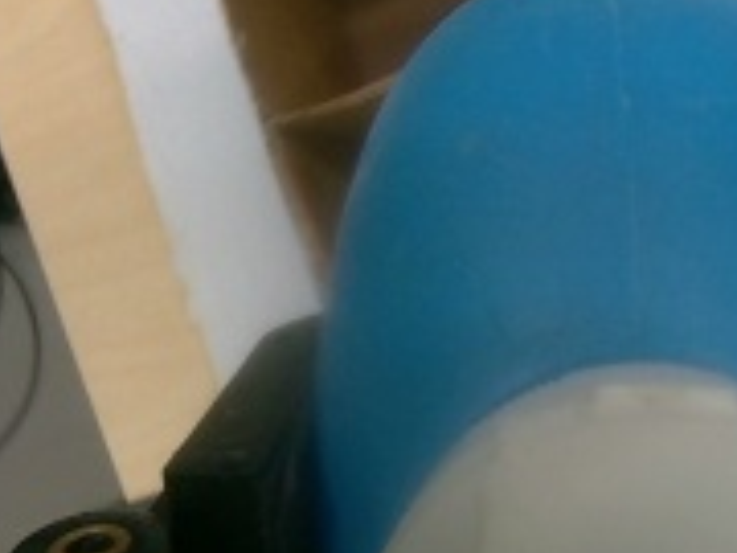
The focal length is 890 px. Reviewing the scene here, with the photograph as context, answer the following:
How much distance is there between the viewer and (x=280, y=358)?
0.096 metres

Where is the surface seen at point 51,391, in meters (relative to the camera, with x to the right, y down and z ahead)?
(-0.435, 0.161, 1.309)

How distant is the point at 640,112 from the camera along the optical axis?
7.2 cm

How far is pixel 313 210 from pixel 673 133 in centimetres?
23.2

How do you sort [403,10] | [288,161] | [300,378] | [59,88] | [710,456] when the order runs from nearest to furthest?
[710,456]
[300,378]
[288,161]
[403,10]
[59,88]

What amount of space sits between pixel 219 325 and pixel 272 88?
20.7cm

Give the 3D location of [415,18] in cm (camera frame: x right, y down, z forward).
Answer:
(2.4, -12.4, 43.5)

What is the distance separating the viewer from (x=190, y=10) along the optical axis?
18.75 inches

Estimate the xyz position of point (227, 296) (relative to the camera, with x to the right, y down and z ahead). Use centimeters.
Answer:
(-7.2, 1.1, 48.3)

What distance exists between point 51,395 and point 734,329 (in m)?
1.338

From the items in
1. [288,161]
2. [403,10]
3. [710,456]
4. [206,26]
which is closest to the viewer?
[710,456]

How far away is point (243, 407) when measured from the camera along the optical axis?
0.086m

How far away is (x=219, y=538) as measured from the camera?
0.245 ft

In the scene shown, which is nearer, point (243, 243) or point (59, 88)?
point (243, 243)

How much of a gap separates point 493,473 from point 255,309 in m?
0.426

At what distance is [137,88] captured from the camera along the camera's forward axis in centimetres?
48.8

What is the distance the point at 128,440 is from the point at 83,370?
47mm

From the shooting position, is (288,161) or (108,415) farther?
(108,415)

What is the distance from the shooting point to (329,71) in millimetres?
385

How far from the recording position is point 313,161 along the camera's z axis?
1.015ft

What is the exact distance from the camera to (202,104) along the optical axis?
478mm

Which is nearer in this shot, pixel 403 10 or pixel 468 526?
pixel 468 526

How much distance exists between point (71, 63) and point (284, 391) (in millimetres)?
467
